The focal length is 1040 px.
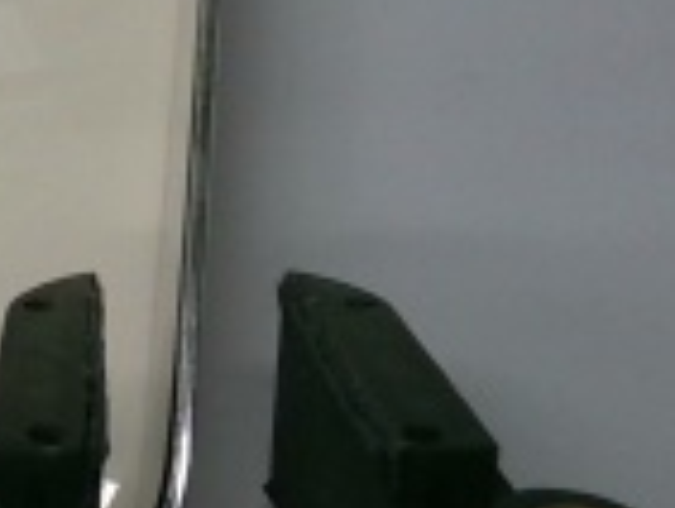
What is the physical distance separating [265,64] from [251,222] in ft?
0.07

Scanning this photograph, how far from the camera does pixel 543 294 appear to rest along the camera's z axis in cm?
12.2

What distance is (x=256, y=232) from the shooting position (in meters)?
0.13

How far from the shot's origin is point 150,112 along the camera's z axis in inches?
5.35

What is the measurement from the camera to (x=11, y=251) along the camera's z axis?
0.425 feet

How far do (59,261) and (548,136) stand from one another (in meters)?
0.06

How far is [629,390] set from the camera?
11.7cm

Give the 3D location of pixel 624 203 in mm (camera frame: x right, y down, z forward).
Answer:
(31, -5, 126)

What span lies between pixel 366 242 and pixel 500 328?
1.8 centimetres

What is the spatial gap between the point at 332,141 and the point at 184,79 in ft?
0.07

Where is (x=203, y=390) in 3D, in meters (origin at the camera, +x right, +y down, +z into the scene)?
(-0.016, 0.016, 0.121)

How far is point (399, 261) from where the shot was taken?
125 millimetres

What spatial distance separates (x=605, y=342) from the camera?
120 millimetres

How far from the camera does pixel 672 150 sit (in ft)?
0.42

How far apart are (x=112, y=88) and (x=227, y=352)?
41 millimetres

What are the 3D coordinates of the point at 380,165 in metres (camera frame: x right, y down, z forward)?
(0.004, -0.011, 0.131)

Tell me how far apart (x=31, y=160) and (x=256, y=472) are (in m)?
0.05

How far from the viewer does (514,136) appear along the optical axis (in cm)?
13.1
